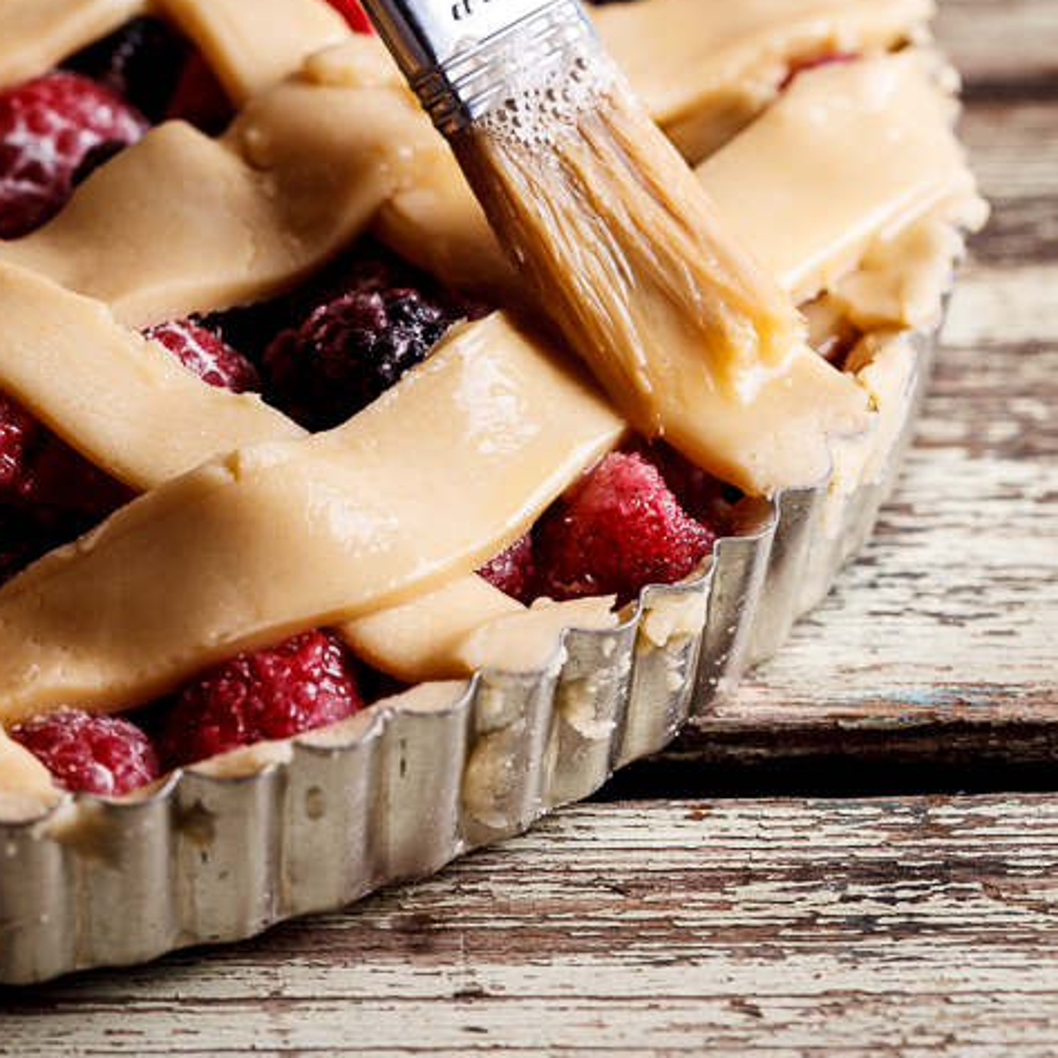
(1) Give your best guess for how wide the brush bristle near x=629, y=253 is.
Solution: Roughly 27 millimetres
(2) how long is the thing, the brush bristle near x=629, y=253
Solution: Roughly 53 millimetres
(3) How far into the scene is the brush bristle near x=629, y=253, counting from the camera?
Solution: Roughly 406 millimetres
